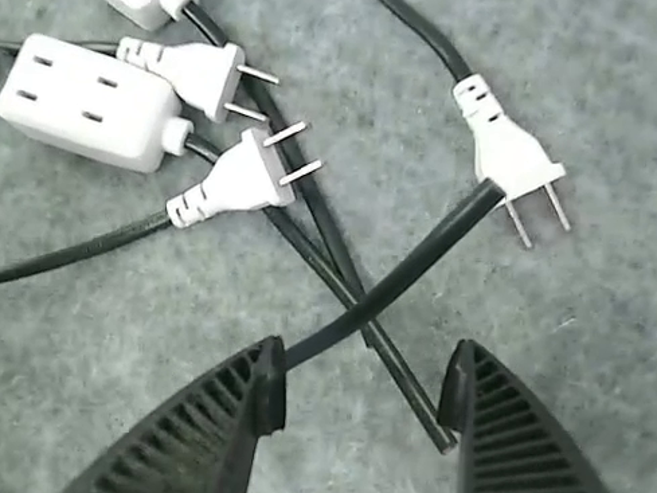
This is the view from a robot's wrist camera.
If I'm looking through this camera, how far away is point x=243, y=235?
(A) 36 cm
(B) 19 cm
B
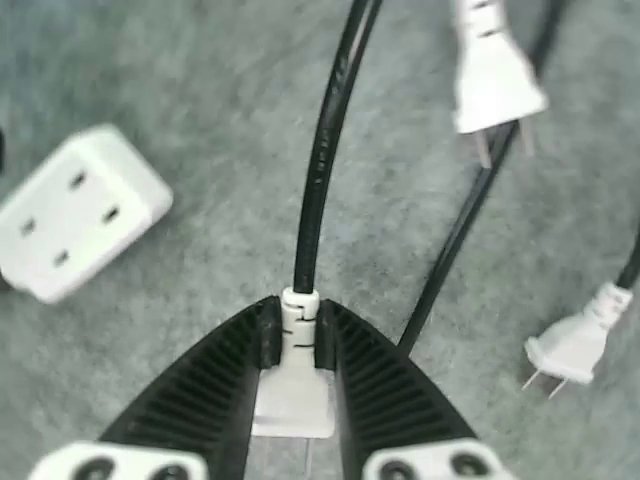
If I'm looking through this camera, how far away is point x=567, y=109?
(A) 15 cm
(B) 9 cm
A
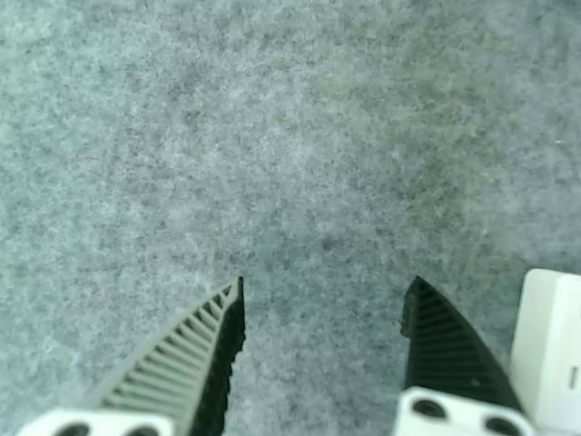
If I'm looking through this camera, how far away is point x=274, y=123?
(A) 7 cm
(B) 13 cm
B
